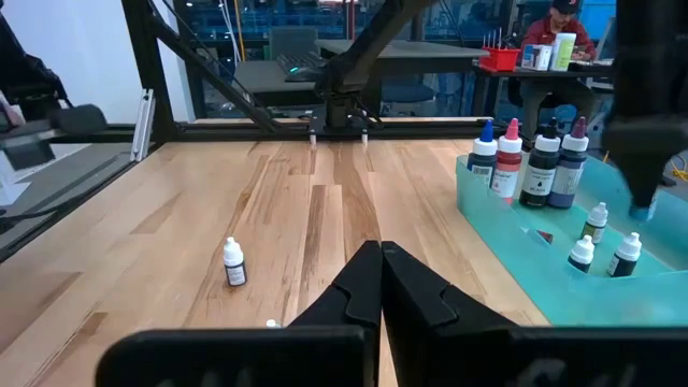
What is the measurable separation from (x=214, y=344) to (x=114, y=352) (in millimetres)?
10

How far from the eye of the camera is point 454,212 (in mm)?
466

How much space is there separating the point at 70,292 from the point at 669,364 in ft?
1.370

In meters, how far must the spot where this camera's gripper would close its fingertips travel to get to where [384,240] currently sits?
0.302

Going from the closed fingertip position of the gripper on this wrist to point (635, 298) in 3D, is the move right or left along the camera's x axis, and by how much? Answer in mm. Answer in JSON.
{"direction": "right", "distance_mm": 210}

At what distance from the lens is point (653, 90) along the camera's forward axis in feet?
0.956

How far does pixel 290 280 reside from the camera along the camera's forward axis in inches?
13.56

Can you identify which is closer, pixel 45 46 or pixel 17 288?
pixel 17 288

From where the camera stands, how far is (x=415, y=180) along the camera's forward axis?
0.561 metres

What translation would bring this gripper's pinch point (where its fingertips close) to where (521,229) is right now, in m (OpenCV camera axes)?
(0.150, 0.013, 0.215)

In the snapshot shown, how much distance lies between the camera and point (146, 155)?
2.173 feet

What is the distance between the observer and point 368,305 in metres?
0.065

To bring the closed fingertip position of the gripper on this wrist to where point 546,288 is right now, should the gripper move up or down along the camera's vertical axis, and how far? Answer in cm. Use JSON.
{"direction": "down", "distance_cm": 6.1}

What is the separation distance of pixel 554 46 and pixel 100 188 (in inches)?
95.36

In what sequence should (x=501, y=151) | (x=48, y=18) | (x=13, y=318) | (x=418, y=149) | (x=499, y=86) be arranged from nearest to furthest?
(x=13, y=318)
(x=501, y=151)
(x=418, y=149)
(x=48, y=18)
(x=499, y=86)

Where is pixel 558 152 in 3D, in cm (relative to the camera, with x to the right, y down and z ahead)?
(26.5, -5.5, 44.1)

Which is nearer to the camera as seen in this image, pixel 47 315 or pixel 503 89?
pixel 47 315

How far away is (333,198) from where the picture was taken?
1.647ft

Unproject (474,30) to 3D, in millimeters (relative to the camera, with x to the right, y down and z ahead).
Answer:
(1027, -1350, 2848)

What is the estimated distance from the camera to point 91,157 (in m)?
0.647

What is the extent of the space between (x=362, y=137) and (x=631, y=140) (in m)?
0.507

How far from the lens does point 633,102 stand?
301 millimetres

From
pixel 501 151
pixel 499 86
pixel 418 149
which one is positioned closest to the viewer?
pixel 501 151

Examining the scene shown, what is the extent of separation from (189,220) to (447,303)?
1.440 feet

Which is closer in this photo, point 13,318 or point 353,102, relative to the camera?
point 13,318

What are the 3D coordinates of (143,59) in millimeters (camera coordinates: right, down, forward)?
(-388, -256, 654)

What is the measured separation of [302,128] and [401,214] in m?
0.375
